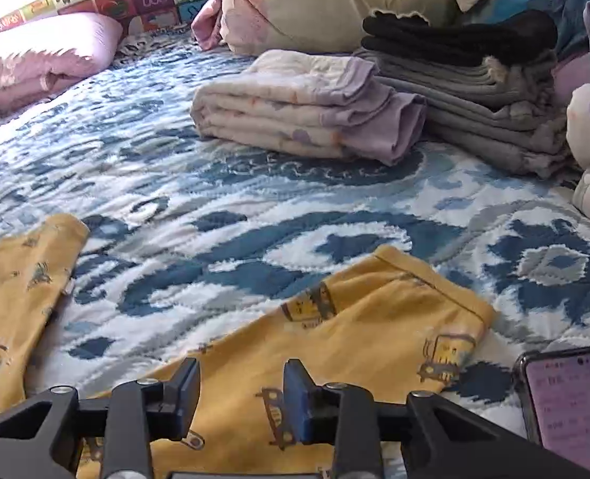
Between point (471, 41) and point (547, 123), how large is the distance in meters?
0.102

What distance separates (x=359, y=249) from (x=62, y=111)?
855 mm

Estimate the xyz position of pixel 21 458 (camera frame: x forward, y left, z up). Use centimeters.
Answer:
(4.7, 4.5, -3.7)

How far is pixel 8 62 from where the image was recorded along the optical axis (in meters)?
0.917

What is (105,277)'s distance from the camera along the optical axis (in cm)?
25.5

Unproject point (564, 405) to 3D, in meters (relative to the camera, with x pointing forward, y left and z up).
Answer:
(0.138, -0.127, -0.071)

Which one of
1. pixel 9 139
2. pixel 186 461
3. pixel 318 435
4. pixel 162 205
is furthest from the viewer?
pixel 9 139

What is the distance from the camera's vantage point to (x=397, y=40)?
38.8 centimetres

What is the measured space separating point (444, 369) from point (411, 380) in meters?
0.016

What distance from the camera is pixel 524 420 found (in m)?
0.142

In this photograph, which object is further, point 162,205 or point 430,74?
point 430,74

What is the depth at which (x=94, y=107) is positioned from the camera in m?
0.720

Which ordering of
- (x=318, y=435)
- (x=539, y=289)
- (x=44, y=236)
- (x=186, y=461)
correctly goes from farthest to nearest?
(x=44, y=236), (x=539, y=289), (x=186, y=461), (x=318, y=435)

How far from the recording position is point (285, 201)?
0.309 metres

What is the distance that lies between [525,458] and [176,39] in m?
1.675

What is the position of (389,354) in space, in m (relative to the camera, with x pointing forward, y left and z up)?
(0.173, -0.044, -0.052)

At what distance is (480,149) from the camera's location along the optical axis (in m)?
0.332

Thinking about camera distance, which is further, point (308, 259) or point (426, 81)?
point (426, 81)

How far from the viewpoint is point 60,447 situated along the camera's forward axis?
2.28 inches

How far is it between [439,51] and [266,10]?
20.25 inches

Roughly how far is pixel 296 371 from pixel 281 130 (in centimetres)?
29.0

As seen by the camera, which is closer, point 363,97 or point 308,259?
point 308,259

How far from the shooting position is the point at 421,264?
0.692 ft
